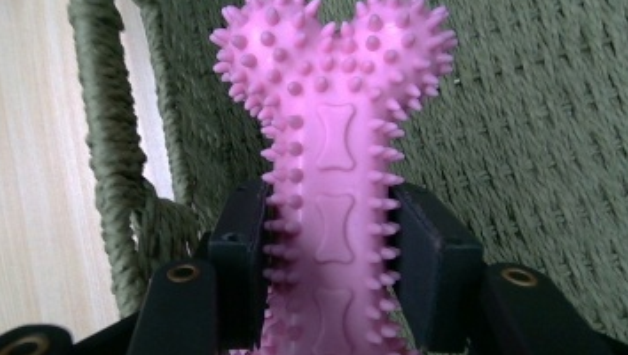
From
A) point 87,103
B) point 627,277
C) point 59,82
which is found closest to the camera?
point 87,103

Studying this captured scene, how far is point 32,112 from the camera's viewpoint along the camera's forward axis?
229 mm

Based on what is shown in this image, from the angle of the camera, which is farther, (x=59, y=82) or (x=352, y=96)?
(x=59, y=82)

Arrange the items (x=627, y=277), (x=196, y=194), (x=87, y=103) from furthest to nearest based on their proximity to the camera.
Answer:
(x=627, y=277), (x=196, y=194), (x=87, y=103)

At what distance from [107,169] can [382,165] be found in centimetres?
6.4

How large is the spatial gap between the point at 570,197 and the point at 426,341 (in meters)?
0.16

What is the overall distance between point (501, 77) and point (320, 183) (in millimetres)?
166

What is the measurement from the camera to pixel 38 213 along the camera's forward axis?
0.22m

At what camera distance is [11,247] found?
219 mm

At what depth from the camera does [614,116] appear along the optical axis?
194 mm

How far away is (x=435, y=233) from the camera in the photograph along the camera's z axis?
0.07 meters

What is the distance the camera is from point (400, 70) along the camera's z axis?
7.5cm

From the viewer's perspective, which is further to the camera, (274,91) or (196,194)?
(196,194)

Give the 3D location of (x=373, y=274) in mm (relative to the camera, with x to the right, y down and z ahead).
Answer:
(11, 18, 74)

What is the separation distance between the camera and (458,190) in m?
0.20

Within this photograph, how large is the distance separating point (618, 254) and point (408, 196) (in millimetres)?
158

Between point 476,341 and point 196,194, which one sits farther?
point 196,194

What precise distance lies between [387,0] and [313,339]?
66 mm

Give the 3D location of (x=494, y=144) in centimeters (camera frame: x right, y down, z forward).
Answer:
(8.8, -1.6, 19.6)

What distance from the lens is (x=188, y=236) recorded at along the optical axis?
0.337 feet

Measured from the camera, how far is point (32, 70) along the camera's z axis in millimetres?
234

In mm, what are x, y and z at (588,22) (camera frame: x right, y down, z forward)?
(135, -77, 200)

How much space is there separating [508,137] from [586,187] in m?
0.04
